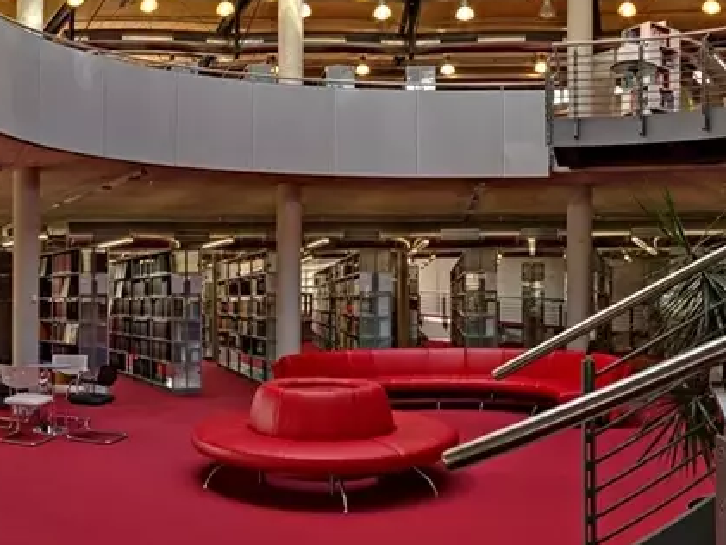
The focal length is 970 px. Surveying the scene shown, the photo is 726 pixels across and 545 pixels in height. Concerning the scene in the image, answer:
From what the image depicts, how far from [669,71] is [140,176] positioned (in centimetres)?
661

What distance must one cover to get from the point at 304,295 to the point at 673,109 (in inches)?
493

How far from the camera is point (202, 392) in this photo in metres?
14.7

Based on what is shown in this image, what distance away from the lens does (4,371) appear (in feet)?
34.0

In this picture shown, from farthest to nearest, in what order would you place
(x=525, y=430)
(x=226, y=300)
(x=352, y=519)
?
(x=226, y=300) > (x=352, y=519) > (x=525, y=430)

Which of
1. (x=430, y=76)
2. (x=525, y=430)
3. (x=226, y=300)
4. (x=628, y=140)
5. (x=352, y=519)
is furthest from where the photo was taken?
(x=226, y=300)

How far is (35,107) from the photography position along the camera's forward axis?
10102mm

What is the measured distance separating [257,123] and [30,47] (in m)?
2.76

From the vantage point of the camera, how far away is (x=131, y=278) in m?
16.8

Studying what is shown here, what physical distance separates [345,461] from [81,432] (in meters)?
4.77

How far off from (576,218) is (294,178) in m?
3.70

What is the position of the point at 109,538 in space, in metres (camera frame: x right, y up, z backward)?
(-1.43, -1.55, -6.02)

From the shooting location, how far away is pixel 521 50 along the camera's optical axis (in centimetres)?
1873

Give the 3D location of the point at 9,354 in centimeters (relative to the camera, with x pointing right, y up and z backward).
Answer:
(-422, -102, -1303)

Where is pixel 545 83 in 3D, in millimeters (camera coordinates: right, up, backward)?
(2048, 2125, -10758)

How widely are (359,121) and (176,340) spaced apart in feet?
14.3

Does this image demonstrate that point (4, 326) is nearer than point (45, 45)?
No

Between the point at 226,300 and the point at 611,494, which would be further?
the point at 226,300

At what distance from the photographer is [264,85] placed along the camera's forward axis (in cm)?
1214

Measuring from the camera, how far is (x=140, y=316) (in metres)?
16.3

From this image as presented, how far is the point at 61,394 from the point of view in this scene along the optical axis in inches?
547

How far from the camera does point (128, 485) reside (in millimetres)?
7665

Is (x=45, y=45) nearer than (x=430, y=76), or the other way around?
(x=45, y=45)
